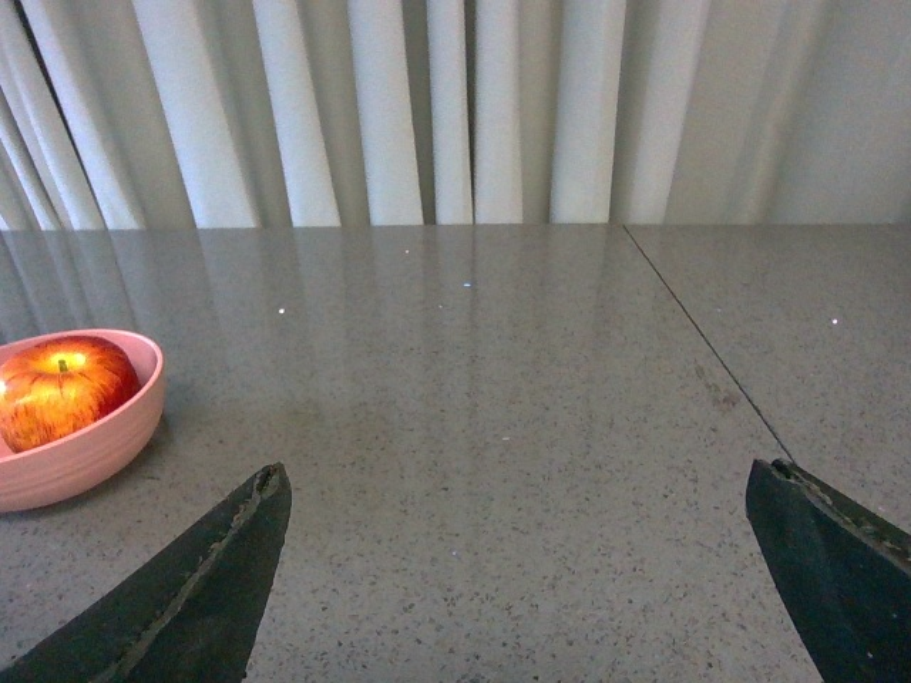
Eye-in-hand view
To line up with the bowl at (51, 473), the gripper must shift left.
Along the tool axis, the bowl sits beyond the tool tip by 140 mm.
Straight-line range from the fingertips to the apple: 314 mm.
